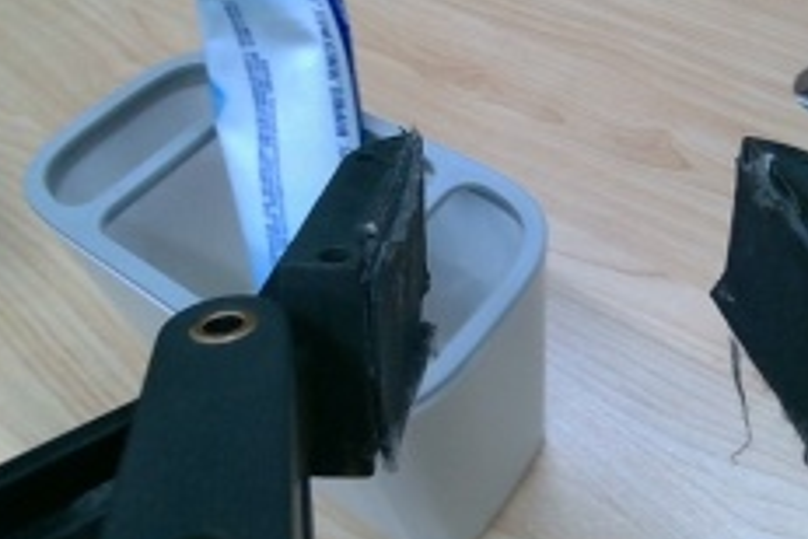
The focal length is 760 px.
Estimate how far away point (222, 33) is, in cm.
20.4
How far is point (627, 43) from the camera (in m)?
0.42
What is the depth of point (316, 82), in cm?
20.3
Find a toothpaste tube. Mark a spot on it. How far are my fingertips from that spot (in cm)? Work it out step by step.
Where the fingertips would meet: at (576, 215), depth ≈ 11.2 cm
Toothpaste tube: at (274, 19), depth ≈ 19.8 cm
Ahead = object depth − fingertip depth = 19.8 − 11.2 = 8.6 cm
Right of the fingertips ≈ -7.2 cm
Down from the fingertips ≈ -4.6 cm
Straight-line distance = √(ahead² + right² + down²) = √(8.6² + (-7.2)² + (-4.6)²) = 12.1 cm
